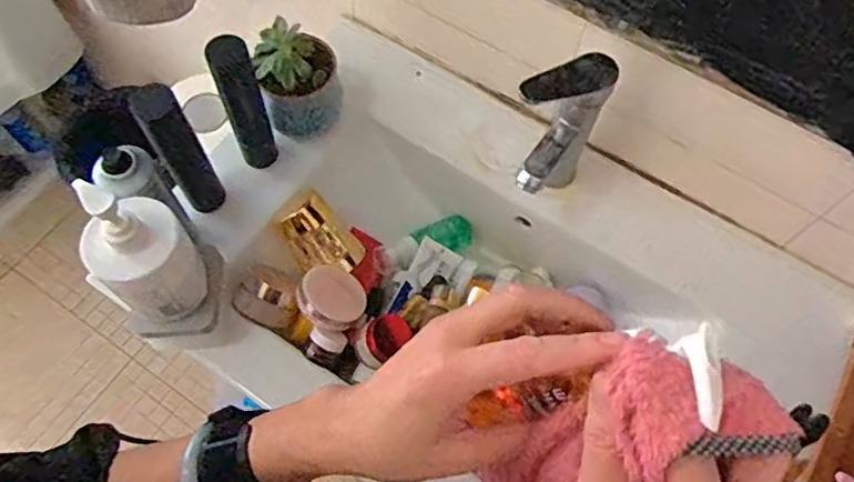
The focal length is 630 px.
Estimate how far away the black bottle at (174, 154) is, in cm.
65.2
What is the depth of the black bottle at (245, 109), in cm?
67.3
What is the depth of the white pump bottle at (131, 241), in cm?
54.4
